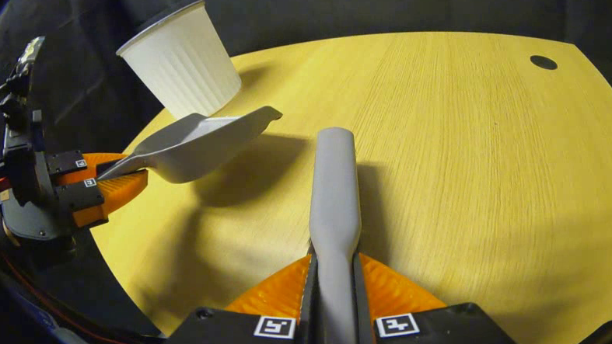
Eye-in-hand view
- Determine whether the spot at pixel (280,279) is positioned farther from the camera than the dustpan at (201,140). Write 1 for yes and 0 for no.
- 0
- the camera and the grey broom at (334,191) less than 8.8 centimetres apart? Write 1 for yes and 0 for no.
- 0
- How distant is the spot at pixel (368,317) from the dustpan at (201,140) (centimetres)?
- 19.8 centimetres
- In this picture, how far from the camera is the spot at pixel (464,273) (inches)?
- 6.2 inches
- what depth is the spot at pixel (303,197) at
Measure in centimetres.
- 26.3 centimetres
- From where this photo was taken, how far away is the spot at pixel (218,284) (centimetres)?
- 22.4 centimetres
